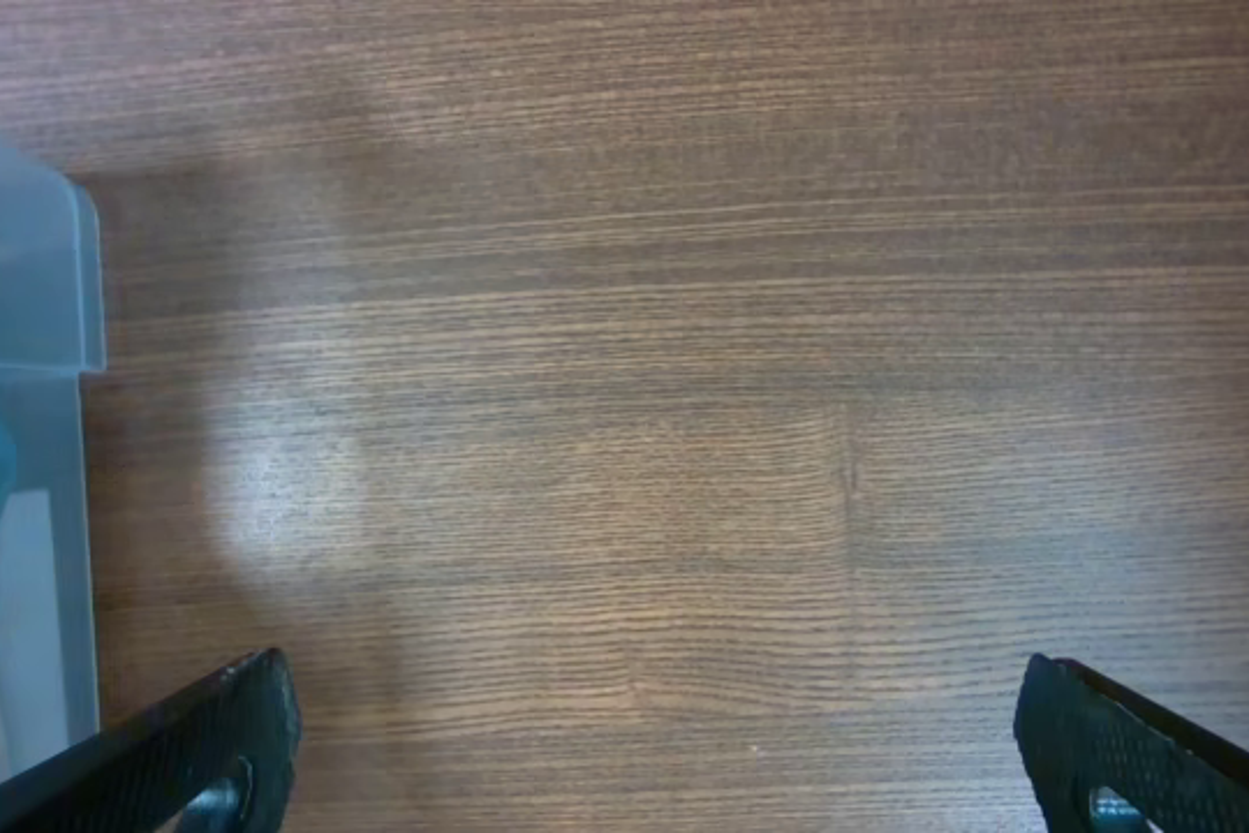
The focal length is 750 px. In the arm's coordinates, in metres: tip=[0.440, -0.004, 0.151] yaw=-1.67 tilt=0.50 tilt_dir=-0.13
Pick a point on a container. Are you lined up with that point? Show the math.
Container: pixel (21, 267)
Where the gripper would land: (669, 549)
Offset right in the picture ≈ -0.201 m
Offset up in the picture ≈ 0.087 m
Picture right, in the arm's axes = (cos(yaw), sin(yaw)) = (cos(-1.67), sin(-1.67)) = (-0.099, -0.995)
Picture up, in the arm's axes = (-sin(yaw), cos(yaw)) = (0.995, -0.099)
Move = offset right * picture right + offset up * picture up = -0.201 * (-0.099, -0.995) + 0.087 * (0.995, -0.099) = (0.106, 0.191) m
Goal = tip + move = (0.440, -0.004) + (0.106, 0.191) = (0.546, 0.187) m
Distance to move = sqrt(0.106^2 + 0.191^2) = 0.218 m
Lined up (within 0.02 m)? 0.218 >= 0.02, so no
